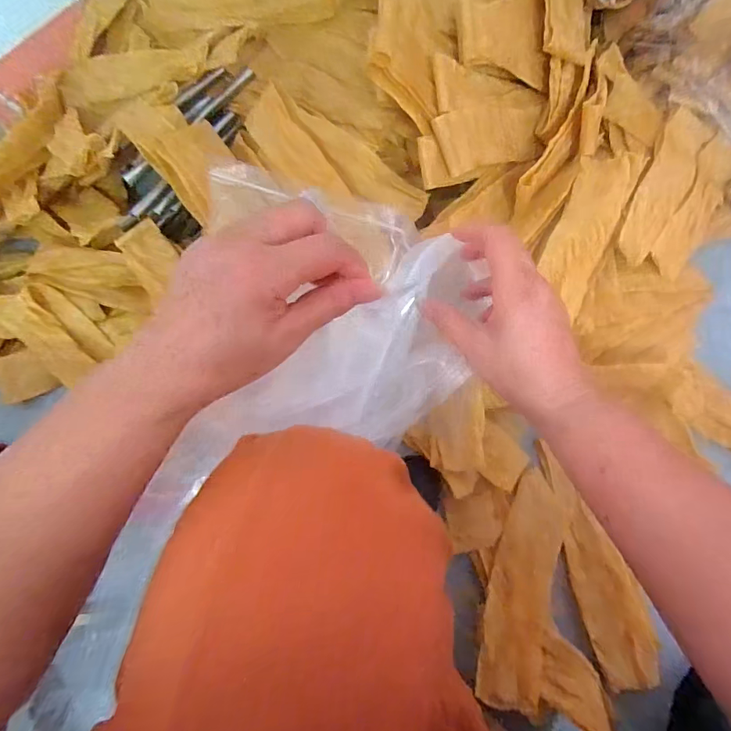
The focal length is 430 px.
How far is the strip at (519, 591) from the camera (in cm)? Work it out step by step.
Opposite edges: (532, 467), (507, 711)
Actual size ≈ 32.3 cm
Size in the image = √((532 − 507)² + (711 − 467)²) = 245 px
Distance = focal length × actual size ÷ size in the image = 430 × 32.3 ÷ 245 = 56.7 cm
